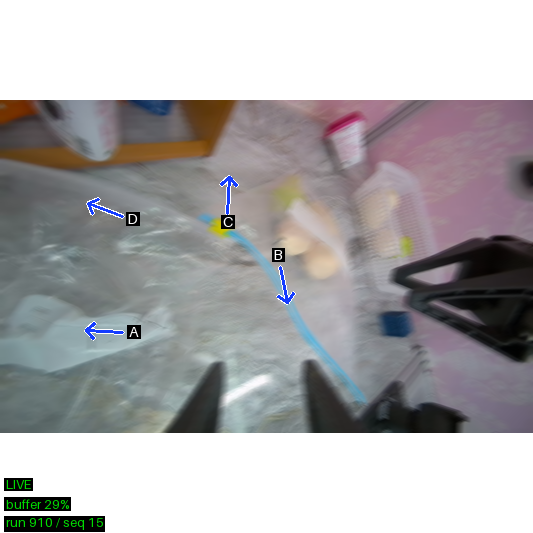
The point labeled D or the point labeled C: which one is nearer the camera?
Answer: the point labeled D
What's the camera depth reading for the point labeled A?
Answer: I'd estimate 0.205 meters.
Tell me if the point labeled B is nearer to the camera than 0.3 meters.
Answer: nope
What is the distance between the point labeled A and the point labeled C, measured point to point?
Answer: Looks like 0.291 meters.
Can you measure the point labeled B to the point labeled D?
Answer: About 0.320 meters, straight-line.
